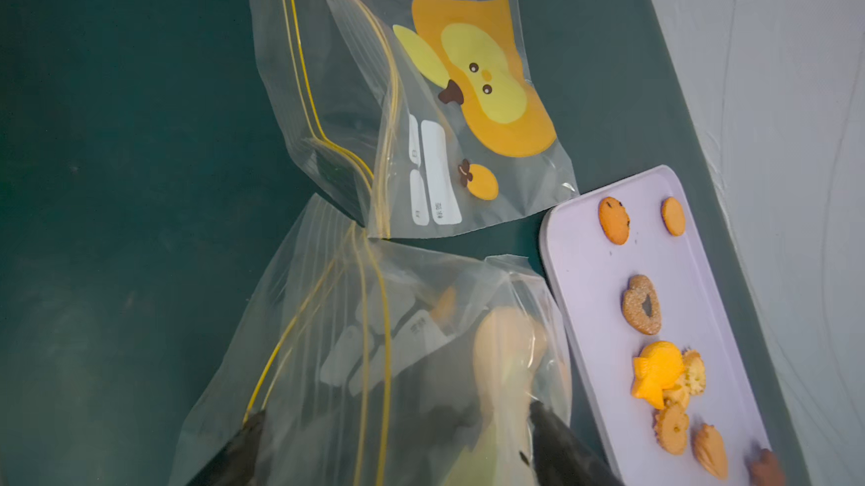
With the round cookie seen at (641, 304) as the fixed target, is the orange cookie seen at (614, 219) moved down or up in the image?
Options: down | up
down
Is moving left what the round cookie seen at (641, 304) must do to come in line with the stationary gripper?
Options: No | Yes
Yes
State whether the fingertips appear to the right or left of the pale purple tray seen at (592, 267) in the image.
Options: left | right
left
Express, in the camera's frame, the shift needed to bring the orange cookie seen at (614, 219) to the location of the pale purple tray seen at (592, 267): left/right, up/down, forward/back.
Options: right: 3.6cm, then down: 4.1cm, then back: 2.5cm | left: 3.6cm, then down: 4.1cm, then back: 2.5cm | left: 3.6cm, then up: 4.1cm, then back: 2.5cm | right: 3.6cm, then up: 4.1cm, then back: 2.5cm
left: 3.6cm, then down: 4.1cm, then back: 2.5cm
